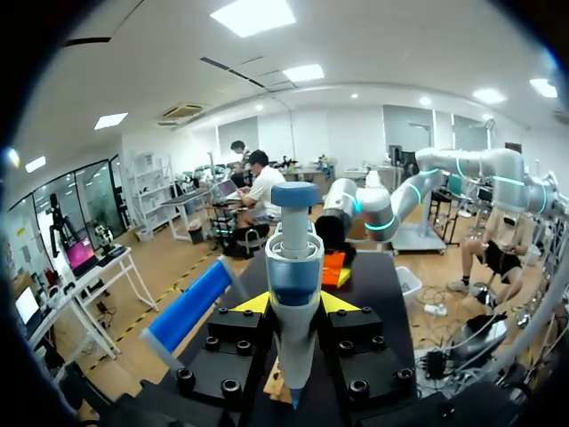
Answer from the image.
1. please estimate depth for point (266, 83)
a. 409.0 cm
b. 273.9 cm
b.
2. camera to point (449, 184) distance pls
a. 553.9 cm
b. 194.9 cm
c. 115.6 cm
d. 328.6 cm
b.
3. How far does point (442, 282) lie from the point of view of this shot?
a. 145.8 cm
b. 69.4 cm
a.
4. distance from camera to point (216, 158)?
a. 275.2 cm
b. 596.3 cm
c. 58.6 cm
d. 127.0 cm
b.
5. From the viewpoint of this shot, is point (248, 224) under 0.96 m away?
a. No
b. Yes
a.
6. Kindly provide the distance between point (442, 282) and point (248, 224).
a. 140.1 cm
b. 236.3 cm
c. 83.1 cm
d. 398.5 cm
b.
